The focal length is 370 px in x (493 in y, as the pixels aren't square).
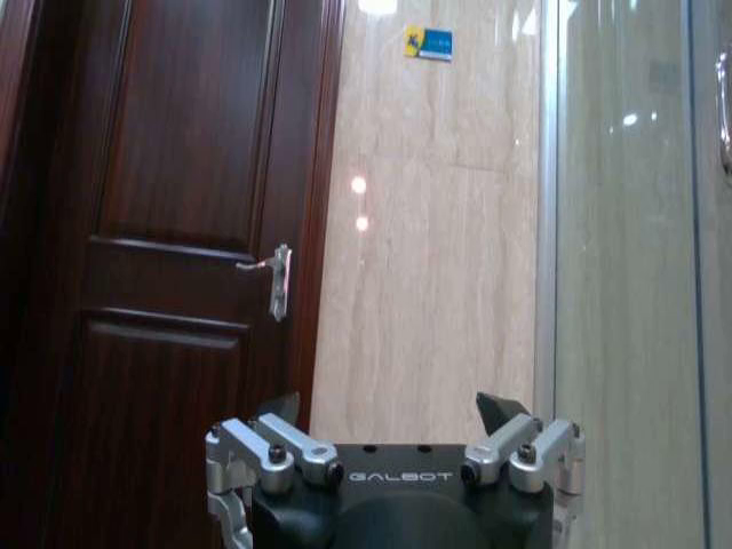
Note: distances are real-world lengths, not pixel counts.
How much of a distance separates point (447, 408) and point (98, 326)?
0.907 meters

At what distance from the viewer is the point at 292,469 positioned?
0.136 metres

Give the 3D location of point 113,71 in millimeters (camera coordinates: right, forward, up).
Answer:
(-740, 1046, 458)

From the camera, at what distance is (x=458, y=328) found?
87.6 centimetres

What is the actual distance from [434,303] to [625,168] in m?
0.427

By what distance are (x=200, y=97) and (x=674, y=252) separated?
1.118 meters

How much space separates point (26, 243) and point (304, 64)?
80.3 centimetres

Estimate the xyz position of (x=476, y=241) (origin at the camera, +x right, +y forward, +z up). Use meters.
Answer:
(0.255, 0.904, 0.078)

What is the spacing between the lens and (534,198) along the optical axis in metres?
0.920

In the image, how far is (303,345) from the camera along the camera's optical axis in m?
0.841

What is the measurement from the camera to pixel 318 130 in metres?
0.907

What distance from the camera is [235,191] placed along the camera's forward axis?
1010 mm

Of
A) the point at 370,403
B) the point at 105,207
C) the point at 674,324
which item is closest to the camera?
the point at 674,324

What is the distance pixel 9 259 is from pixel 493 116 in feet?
4.048

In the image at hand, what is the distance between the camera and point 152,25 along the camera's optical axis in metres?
1.065

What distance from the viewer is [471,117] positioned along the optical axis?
3.094 feet

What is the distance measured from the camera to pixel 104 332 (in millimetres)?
957

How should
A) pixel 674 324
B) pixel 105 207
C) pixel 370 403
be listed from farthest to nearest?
pixel 105 207 > pixel 370 403 > pixel 674 324

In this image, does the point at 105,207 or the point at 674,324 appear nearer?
the point at 674,324

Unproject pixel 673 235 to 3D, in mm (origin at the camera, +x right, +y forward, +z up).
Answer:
(448, 549, 56)

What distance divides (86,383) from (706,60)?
52.94 inches

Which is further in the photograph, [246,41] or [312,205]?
[246,41]
